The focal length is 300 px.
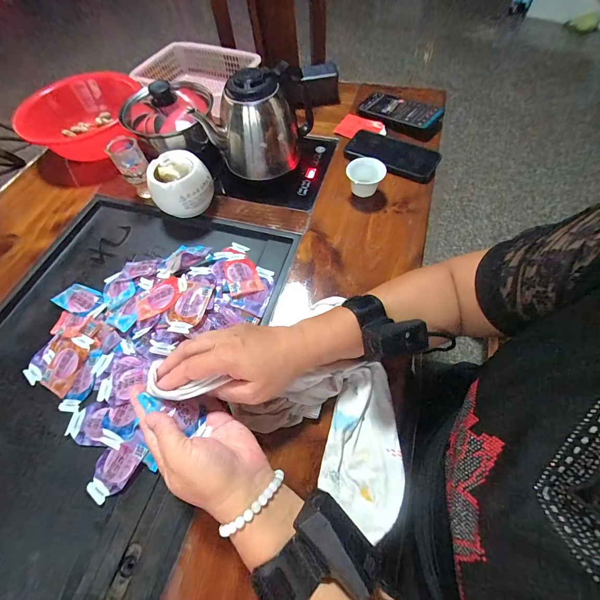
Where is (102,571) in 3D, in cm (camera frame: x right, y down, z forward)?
(-20.0, 27.5, 30.5)

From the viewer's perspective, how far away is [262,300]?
43.3 centimetres

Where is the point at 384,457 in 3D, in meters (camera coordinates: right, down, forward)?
(0.089, 0.167, 0.319)

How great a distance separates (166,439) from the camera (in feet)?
0.859

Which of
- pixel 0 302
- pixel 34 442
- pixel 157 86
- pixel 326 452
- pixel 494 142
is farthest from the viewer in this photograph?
pixel 494 142

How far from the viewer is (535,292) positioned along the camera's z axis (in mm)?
263

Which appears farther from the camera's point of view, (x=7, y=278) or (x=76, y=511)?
(x=7, y=278)

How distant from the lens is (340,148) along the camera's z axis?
23.13 inches

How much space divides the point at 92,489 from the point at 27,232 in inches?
17.32

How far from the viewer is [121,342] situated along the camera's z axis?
1.355 feet

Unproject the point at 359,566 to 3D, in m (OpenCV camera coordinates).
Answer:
(0.042, 0.192, 0.216)

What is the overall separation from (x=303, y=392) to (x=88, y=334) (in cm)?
31.2

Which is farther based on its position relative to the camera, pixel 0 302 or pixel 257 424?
pixel 0 302

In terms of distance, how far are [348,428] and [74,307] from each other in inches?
16.56

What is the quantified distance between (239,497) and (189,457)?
0.052 meters

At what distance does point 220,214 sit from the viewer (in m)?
0.514

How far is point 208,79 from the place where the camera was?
754mm

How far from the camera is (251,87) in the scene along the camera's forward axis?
1.474 feet

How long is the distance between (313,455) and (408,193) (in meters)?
0.443

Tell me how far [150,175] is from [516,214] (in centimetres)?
171.6

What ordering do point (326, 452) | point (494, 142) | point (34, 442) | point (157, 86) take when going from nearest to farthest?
point (326, 452)
point (34, 442)
point (157, 86)
point (494, 142)

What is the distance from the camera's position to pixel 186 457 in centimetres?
24.9

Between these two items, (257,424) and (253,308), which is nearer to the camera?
(257,424)
